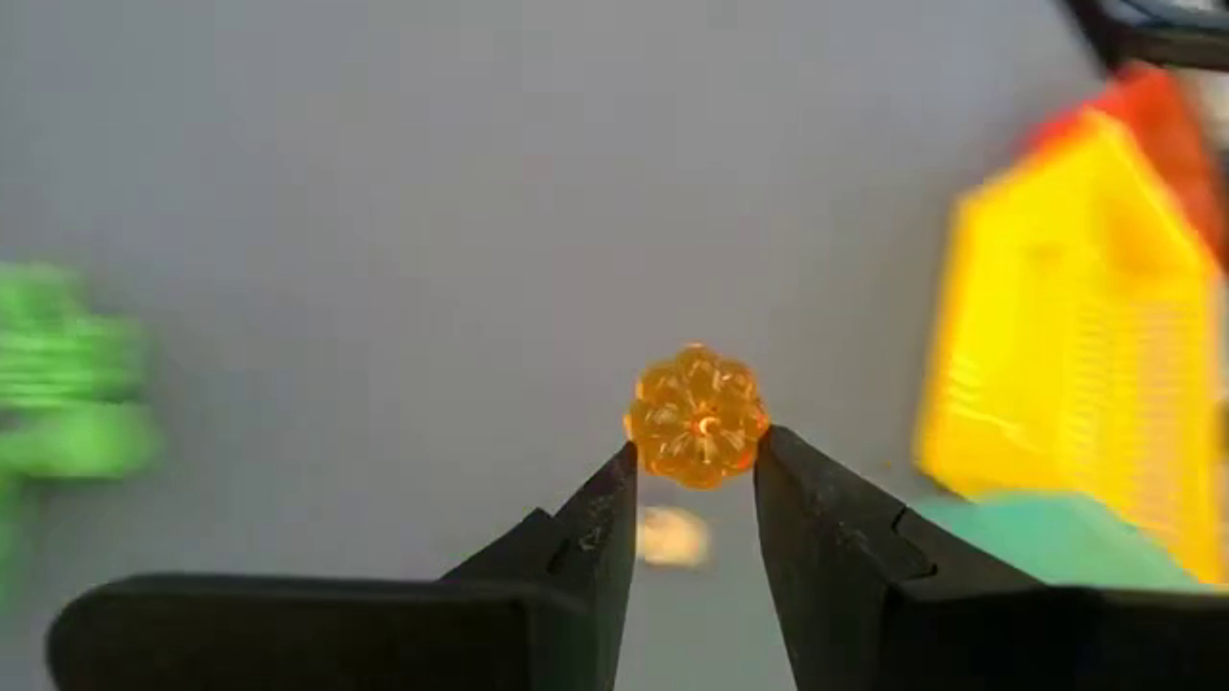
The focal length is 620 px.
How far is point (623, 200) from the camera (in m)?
0.17
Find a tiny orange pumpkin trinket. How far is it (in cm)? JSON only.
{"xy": [696, 415], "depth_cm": 9.9}
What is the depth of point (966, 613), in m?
0.05
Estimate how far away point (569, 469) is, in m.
0.15
